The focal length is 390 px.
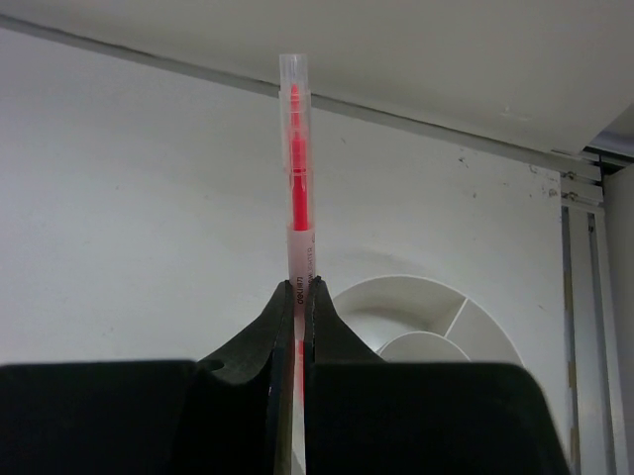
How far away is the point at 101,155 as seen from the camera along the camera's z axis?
390mm

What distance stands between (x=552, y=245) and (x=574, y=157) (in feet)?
0.45

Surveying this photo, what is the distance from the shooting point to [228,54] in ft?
1.48

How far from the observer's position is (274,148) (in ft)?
1.35

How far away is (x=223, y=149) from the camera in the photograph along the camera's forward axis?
40.6 centimetres

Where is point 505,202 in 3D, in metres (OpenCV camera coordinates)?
(0.196, -0.040, 0.409)

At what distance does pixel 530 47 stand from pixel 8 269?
1.647 ft

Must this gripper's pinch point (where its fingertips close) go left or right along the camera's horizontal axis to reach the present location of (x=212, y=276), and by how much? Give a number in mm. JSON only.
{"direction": "left", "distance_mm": 88}

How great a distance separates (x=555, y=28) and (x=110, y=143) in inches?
16.98

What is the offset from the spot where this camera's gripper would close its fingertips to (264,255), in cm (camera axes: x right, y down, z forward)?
(-4.4, -0.5, 20.9)

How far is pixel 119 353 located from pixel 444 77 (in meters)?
0.40

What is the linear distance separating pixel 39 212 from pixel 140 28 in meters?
0.24

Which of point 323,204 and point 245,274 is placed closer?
point 245,274

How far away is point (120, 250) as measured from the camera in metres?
0.35

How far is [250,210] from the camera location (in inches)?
14.84

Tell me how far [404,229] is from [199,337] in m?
0.21

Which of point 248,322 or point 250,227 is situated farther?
point 250,227

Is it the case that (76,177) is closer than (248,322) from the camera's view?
No

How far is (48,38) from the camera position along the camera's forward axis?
46.3 centimetres

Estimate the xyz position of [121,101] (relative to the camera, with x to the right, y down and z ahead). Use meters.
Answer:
(-0.216, -0.152, 0.423)

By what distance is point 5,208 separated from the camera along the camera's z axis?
35.6 centimetres

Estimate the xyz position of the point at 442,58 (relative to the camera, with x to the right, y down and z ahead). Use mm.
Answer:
(123, -181, 387)

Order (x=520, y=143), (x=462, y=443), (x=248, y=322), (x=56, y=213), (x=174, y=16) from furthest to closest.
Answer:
(x=520, y=143), (x=174, y=16), (x=56, y=213), (x=248, y=322), (x=462, y=443)

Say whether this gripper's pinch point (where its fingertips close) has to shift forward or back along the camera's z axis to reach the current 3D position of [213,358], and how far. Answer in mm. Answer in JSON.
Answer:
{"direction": "back", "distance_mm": 70}

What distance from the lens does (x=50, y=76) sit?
430 mm

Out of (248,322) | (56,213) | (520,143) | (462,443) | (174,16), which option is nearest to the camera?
(462,443)

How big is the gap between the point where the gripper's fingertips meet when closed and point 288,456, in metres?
0.07
